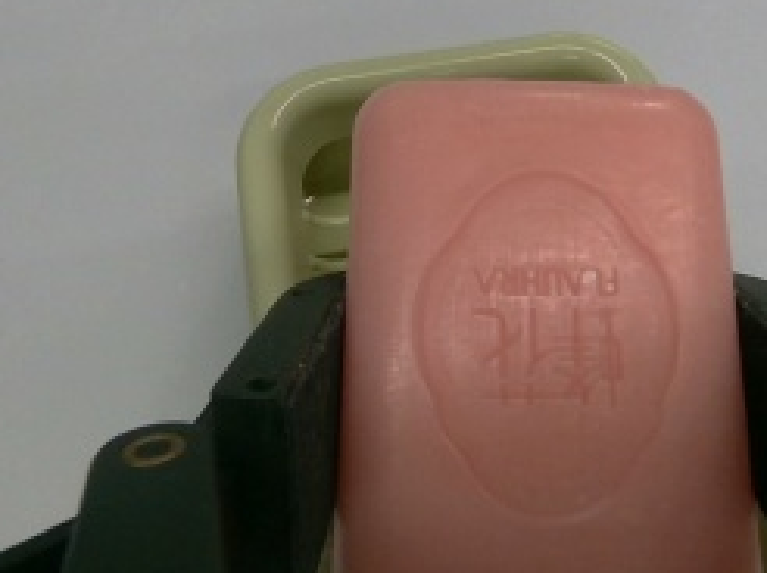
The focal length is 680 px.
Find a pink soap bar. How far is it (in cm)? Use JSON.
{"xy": [547, 530], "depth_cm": 7.0}
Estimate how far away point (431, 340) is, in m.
0.074
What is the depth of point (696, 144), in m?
0.083
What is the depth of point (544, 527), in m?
0.070
